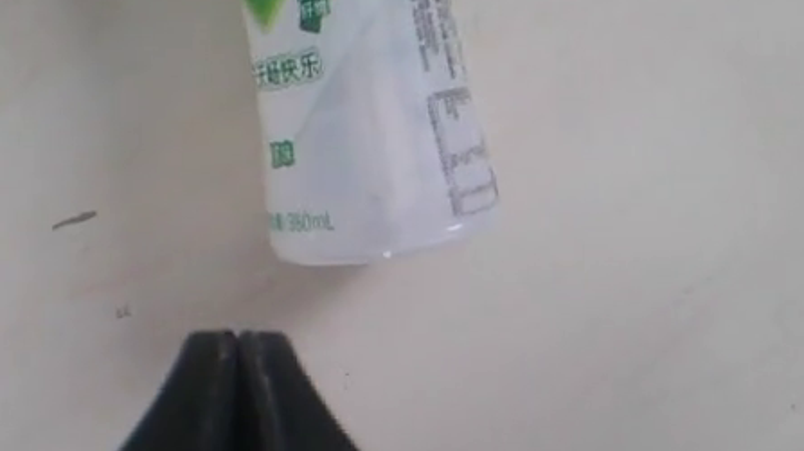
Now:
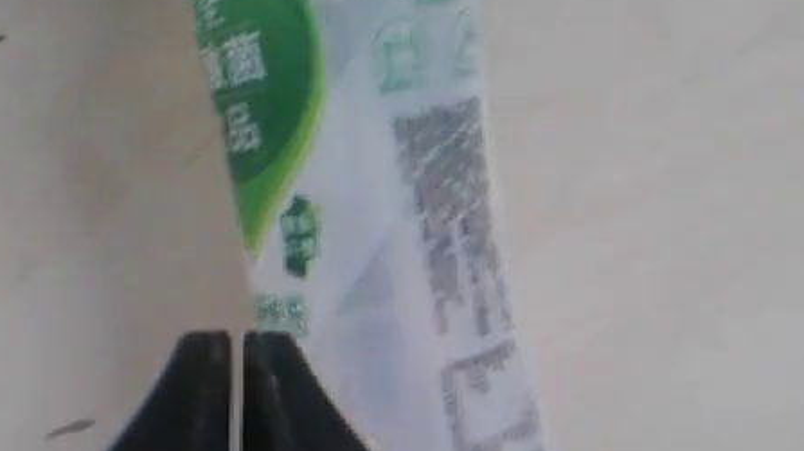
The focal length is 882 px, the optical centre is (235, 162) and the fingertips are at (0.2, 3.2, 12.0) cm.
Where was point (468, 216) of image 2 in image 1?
out of view
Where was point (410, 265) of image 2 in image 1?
[401, 18]
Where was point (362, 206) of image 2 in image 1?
out of view
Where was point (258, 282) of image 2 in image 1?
[270, 49]
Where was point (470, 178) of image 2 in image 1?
out of view
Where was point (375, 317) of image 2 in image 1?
[375, 59]
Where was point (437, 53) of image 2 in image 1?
out of view
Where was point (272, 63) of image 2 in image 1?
out of view
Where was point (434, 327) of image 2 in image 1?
[420, 66]
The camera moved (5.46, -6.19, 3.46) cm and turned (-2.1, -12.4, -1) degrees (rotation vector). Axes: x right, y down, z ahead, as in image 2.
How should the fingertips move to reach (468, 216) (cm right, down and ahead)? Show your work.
In image 1: out of view, so can't triangulate
Depth ≈ 17.4 cm
Right of the camera = (x - centre x) · depth / focal length = (468 - 235) · 17.4 / 882 = 4.6 cm
Down from the camera = (y - centre y) · depth / focal length = (216 - 162) · 17.4 / 882 = 1.1 cm
From the fingertips = (right, down, depth) - fingertips = (4.6, 1.1, 17.4) - (0.2, 3.2, 12.0) = (4.4, -2.1, 5.4) cm
Between the fingers? no
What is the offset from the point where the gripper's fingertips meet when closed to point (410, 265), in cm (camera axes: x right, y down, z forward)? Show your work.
In image 1: (401, 18)
Lens distortion: small
Without the rotation = (401, 18) rotated by (2.1, 12.4, 1) degrees = (616, -22)
Parallax in y = -22 - 265 = -287 px
Pixels from centre = -22 - 162 = -184 px
Depth = (focal length · move down - pixels from centre · move ahead) / parallax = (882 · (-6.19) - (-184) · 3.46) / (-287) = (-5459.58 - (-636.64)) / (-287) = -4822.94 / (-287) = 16.8 cm
Right of the camera = (x - centre x) · depth / focal length = (410 - 235) · 16.8 / 882 = 3.3 cm
Down from the camera = (y - centre y) · depth / focal length = (265 - 162) · 16.8 / 882 = 2.0 cm
From the fingertips = (right, down, depth) - fingertips = (3.3, 2.0, 16.8) - (0.2, 3.2, 12.0) = (3.1, -1.2, 4.8) cm
Between the fingers? no
